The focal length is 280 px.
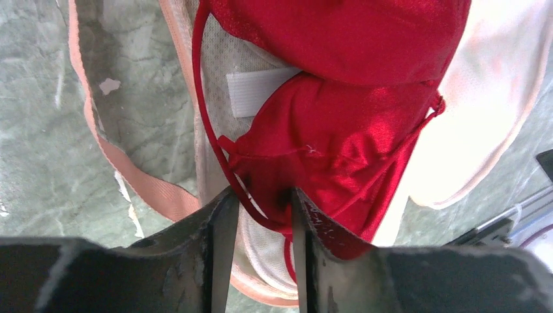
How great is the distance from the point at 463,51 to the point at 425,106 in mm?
98

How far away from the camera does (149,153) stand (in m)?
0.147

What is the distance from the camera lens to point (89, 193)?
5.57 inches

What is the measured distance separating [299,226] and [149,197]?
10.0 centimetres

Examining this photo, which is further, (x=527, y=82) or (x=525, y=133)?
(x=525, y=133)

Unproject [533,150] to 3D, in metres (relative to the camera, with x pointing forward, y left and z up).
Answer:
(0.374, -0.346, 0.011)

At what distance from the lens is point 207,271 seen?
0.253ft

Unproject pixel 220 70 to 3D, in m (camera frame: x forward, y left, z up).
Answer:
(0.140, 0.027, 0.044)

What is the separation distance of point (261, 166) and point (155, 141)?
0.058 m

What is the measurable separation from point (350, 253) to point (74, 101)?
130 mm

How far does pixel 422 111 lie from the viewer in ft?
0.573

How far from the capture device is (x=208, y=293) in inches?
3.10

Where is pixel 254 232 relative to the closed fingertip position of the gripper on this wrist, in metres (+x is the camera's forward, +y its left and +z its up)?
(0.016, 0.006, -0.026)

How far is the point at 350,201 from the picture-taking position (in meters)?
0.175

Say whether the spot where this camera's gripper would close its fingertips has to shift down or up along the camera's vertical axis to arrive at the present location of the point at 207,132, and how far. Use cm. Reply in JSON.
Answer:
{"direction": "up", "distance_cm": 3.0}

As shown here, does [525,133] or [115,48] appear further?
[525,133]

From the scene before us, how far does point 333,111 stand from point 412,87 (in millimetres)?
49

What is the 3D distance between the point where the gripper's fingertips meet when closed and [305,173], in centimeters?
2.6

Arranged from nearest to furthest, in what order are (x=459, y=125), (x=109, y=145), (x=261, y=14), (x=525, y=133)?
1. (x=261, y=14)
2. (x=109, y=145)
3. (x=459, y=125)
4. (x=525, y=133)

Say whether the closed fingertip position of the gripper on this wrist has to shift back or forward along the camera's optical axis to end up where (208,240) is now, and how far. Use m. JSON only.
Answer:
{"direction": "back", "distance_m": 0.067}

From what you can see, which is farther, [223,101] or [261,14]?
[223,101]

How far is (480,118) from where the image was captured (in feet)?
0.913

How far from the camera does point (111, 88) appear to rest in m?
0.128

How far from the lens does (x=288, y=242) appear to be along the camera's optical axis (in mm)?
182

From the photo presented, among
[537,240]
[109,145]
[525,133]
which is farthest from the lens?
[537,240]

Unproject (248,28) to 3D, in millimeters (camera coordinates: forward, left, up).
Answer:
(120, 12, 55)

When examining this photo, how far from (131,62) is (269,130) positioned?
0.231 feet
